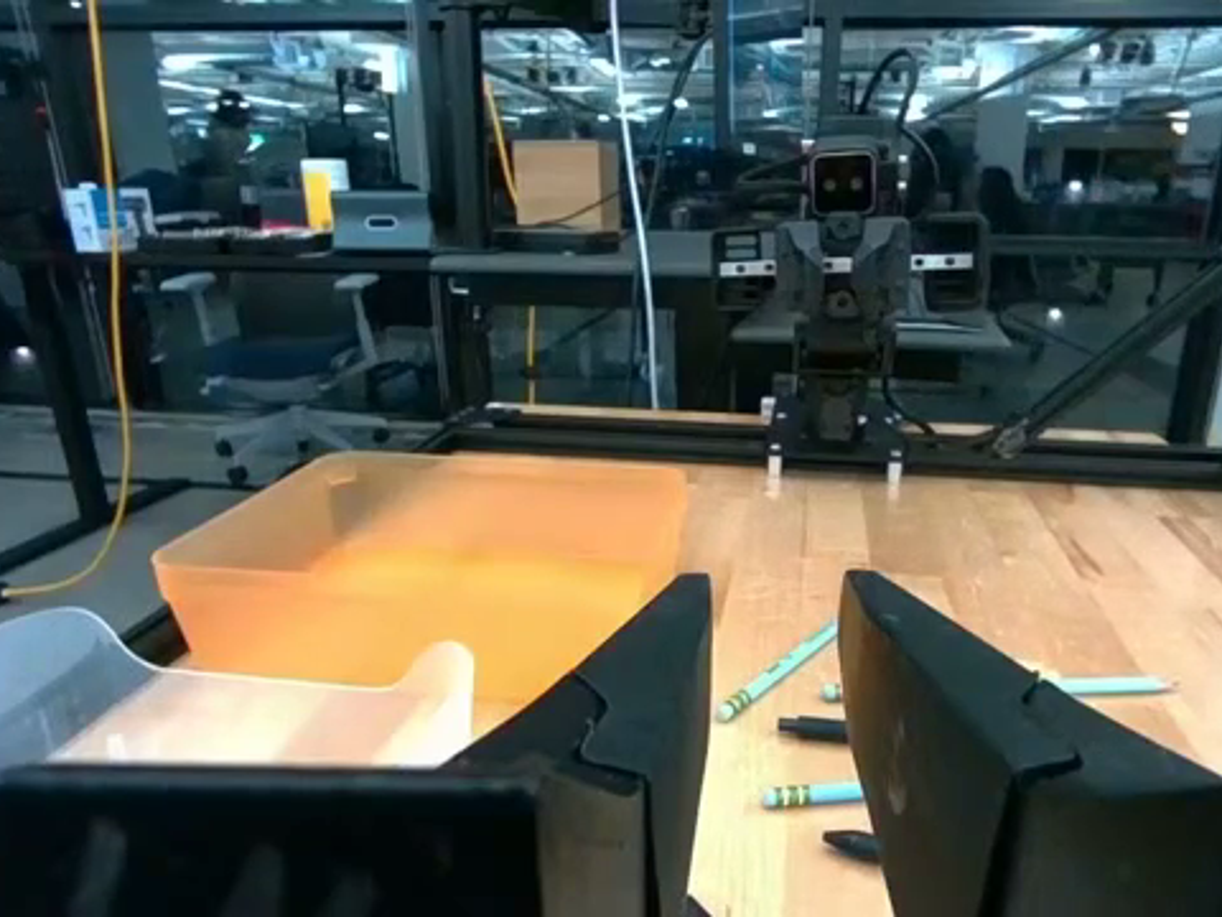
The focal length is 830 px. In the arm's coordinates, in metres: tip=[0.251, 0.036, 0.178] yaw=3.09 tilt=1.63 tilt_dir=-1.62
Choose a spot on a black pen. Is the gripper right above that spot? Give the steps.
Black pen: at (813, 727)
Where the gripper would land: below the picture
Offset right in the picture ≈ 0.046 m
Offset up in the picture ≈ 0.243 m
Picture right, in the arm's axes = (cos(yaw), sin(yaw)) = (cos(3.09), sin(3.09)) = (-0.999, 0.052)
Picture up, in the arm's axes = (-sin(yaw), cos(yaw)) = (-0.052, -0.999)
Move = offset right × picture right + offset up × picture up = 0.046 × (-0.999, 0.052) + 0.243 × (-0.052, -0.999) = (-0.059, -0.240) m
Target = tip + move = (0.251, 0.036) + (-0.059, -0.240) = (0.192, -0.204) m
Distance to move = √((-0.059)² + (-0.240)²) = 0.247 m
Lined up (within 0.02 m)? 0.247 ≥ 0.02, so no
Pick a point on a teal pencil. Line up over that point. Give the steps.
Teal pencil: at (734, 704)
Where the gripper would land: below the picture
Offset right in the picture ≈ 0.008 m
Offset up in the picture ≈ 0.264 m
Picture right, in the arm's axes = (cos(yaw), sin(yaw)) = (cos(3.09), sin(3.09)) = (-0.999, 0.052)
Picture up, in the arm's axes = (-sin(yaw), cos(yaw)) = (-0.052, -0.999)
Move = offset right × picture right + offset up × picture up = 0.008 × (-0.999, 0.052) + 0.264 × (-0.052, -0.999) = (-0.022, -0.263) m
Target = tip + move = (0.251, 0.036) + (-0.022, -0.263) = (0.229, -0.227) m
Distance to move = √((-0.022)² + (-0.263)²) = 0.264 m
Lined up before moving (within 0.02 m)? 0.264 ≥ 0.02, so no
